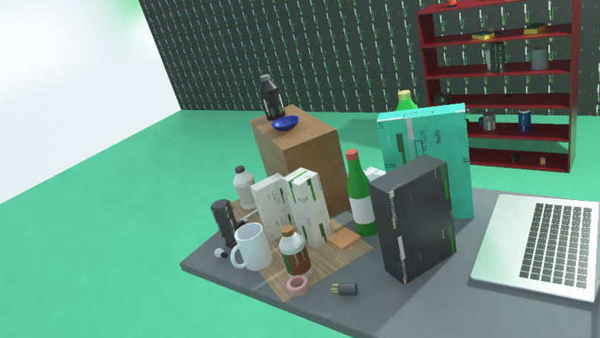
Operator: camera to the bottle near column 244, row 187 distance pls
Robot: ~1336 millimetres
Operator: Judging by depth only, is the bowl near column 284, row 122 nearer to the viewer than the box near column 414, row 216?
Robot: Nope
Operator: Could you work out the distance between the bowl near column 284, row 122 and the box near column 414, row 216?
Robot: ~522 millimetres
